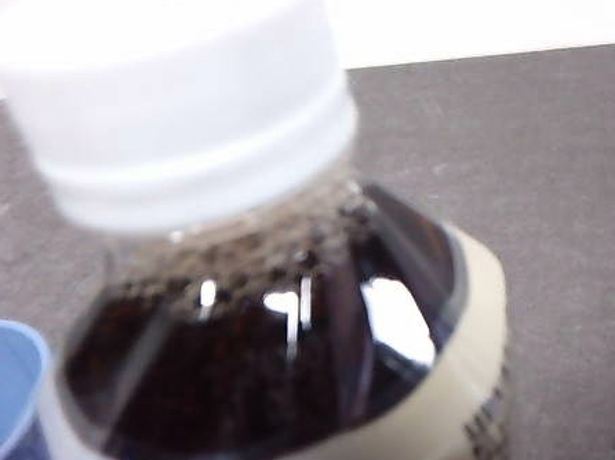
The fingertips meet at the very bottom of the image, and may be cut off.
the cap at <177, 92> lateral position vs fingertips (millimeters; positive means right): -25
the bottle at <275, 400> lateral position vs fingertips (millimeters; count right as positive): -14
